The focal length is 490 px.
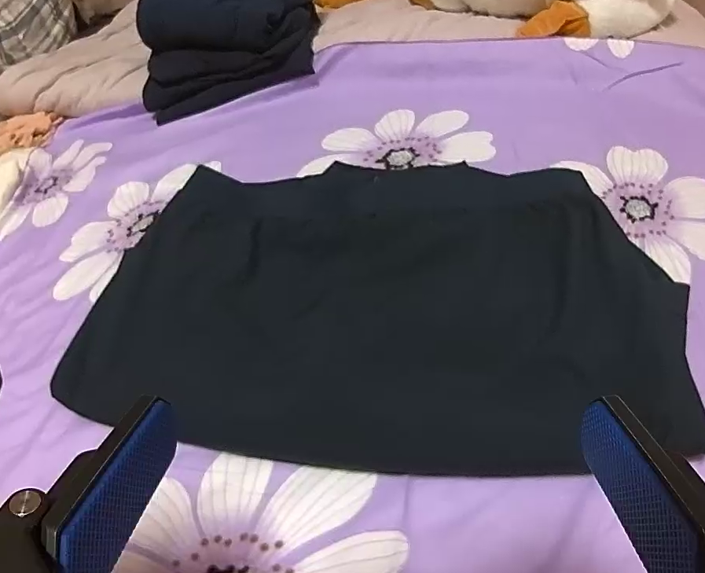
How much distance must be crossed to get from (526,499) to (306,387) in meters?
0.171

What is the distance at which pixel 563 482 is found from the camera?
0.267m

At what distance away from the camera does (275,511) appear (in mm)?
283

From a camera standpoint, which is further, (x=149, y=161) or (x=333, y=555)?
(x=149, y=161)

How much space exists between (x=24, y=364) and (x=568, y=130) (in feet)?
2.301

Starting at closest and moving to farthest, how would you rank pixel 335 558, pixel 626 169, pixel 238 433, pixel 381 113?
1. pixel 335 558
2. pixel 238 433
3. pixel 626 169
4. pixel 381 113

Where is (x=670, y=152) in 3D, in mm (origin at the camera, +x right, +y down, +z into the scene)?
(405, -166, 497)

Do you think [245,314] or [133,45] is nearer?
[245,314]

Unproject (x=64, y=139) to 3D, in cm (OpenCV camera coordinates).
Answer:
(-53.8, -25.7, 73.7)

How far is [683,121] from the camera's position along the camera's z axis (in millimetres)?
536

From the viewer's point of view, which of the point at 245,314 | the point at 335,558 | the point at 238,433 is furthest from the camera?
the point at 245,314

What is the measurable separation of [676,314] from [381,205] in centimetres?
28.5

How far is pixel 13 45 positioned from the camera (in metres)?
0.886

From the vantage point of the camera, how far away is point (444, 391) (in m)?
0.322

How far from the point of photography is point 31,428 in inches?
14.03

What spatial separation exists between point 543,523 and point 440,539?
0.209 feet

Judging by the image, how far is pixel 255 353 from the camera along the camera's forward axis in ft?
1.205

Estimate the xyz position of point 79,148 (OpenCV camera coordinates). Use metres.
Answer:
(-0.482, -0.230, 0.716)

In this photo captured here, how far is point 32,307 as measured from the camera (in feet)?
1.532

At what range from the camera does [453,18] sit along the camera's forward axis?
2.397 feet

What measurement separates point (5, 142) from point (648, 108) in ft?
3.804

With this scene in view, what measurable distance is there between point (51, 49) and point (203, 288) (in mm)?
1135

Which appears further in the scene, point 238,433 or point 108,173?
point 108,173
